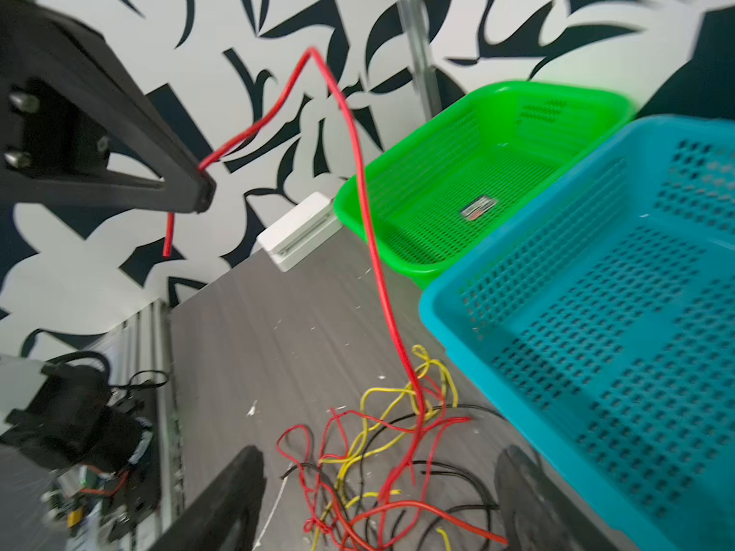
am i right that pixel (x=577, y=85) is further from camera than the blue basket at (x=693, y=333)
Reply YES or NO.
YES.
